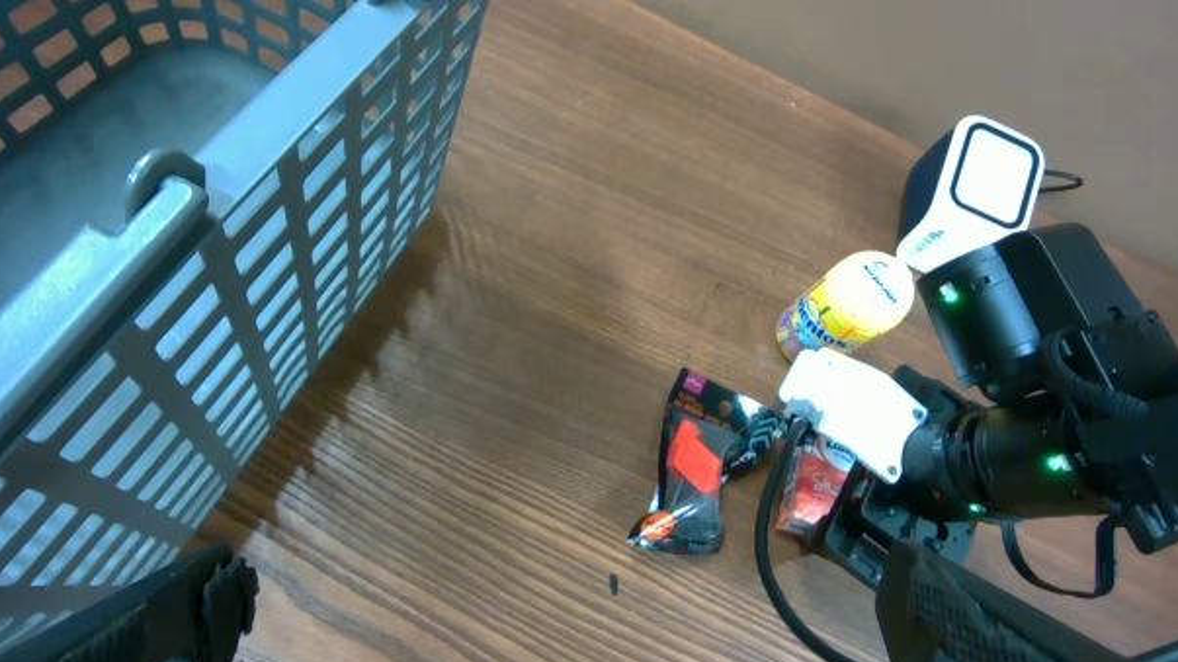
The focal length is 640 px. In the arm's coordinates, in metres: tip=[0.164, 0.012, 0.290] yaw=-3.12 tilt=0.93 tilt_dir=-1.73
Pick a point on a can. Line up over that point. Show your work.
Can: at (860, 299)
Going straight down, the gripper lands at: (435, 635)
Gap right in the picture ≈ 0.259 m
Gap up in the picture ≈ 0.209 m
Picture right, in the arm's axes = (cos(yaw), sin(yaw)) = (cos(-3.12), sin(-3.12)) = (-1.000, -0.022)
Picture up, in the arm's axes = (-sin(yaw), cos(yaw)) = (0.022, -1.000)
Move = gap right × picture right + gap up × picture up = 0.259 × (-1.000, -0.022) + 0.209 × (0.022, -1.000) = (-0.254, -0.215) m
Target = tip + move = (0.164, 0.012) + (-0.254, -0.215) = (-0.090, -0.203) m
Length of the move = √((-0.254)² + (-0.215)²) = 0.333 m
Lined up already (within 0.02 m)? 0.333 ≥ 0.02, so no
